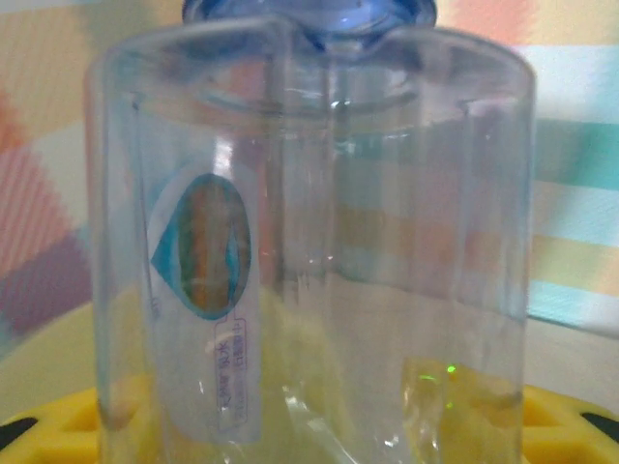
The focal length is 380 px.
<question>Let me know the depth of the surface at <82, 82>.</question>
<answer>0.33 m</answer>
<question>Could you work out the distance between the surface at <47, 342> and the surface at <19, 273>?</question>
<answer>0.07 m</answer>
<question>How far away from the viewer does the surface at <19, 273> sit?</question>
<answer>0.32 m</answer>
